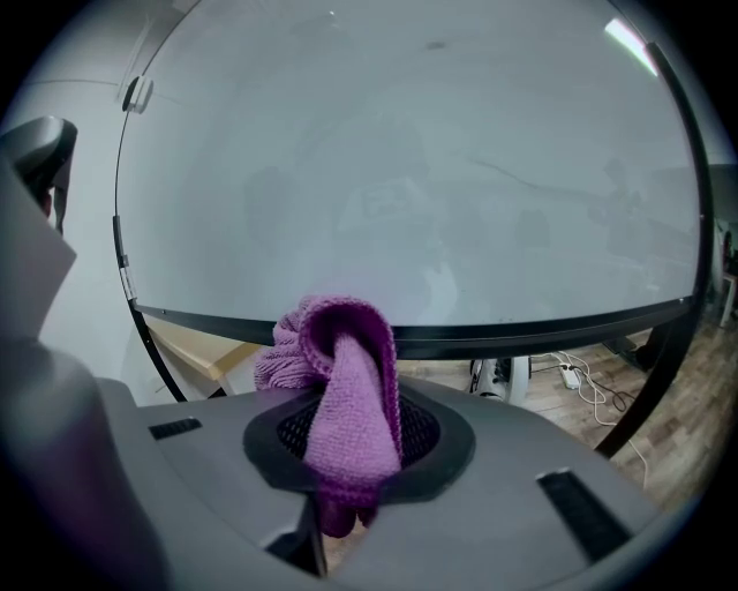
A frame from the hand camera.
Query: How far away does the surface at <403, 368> sit from the point where this was shot (inches)?
Result: 43.7 inches
Query: depth of the surface at <489, 361>
In inches, please.
Result: 26.3 inches
Query: Is the surface at <491, 376> nearer to the point the photo was taken from than the surface at <449, 366>?
Result: Yes
Query: What's the range from the camera to the surface at <479, 375> (inches)?
Result: 28.0 inches
Query: In this picture, how far from the camera is the surface at <487, 388> (inches)?
Result: 25.3 inches
